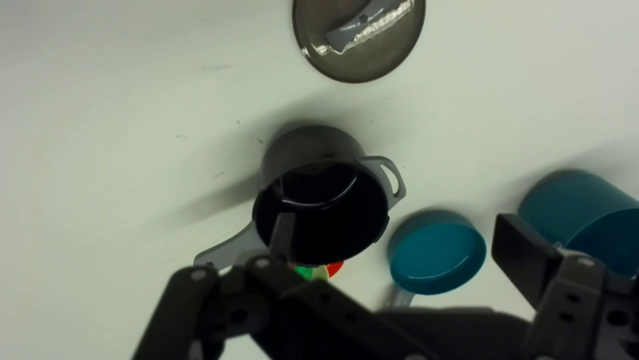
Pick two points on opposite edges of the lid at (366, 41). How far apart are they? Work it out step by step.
Actual size ≈ 10.7 cm
Edge pixels: (297, 41), (417, 41)
Apparent size = 417 − 297 = 120 px
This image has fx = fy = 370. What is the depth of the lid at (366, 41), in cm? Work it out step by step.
Depth = focal length × actual size ÷ apparent size = 370 × 10.7 ÷ 120 = 33.0 cm
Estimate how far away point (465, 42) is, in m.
0.335
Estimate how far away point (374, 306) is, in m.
0.508
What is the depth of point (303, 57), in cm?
32.8
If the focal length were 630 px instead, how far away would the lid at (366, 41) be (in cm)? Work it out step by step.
Depth = focal length × actual size ÷ apparent size = 630 × 10.7 ÷ 120 = 56.2 cm
